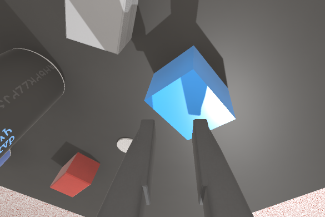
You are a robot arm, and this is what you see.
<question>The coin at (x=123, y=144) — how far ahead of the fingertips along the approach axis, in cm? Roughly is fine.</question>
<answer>Approx. 5 cm.</answer>
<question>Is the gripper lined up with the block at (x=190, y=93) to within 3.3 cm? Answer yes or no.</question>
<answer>yes</answer>
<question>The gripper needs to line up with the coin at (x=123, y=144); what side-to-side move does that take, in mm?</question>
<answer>About 55 mm left, I think.</answer>
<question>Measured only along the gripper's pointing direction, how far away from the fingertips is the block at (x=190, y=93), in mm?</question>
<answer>The block at (x=190, y=93) is 13 mm ahead.</answer>
